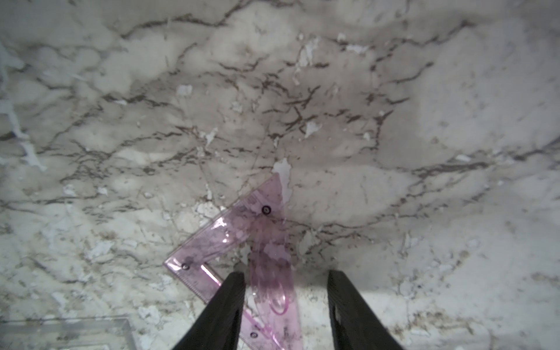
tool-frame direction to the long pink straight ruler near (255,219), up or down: Up.
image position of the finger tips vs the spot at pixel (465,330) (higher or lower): Higher.
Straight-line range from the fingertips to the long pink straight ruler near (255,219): 0.035 m.
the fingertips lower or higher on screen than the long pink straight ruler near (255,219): Lower.
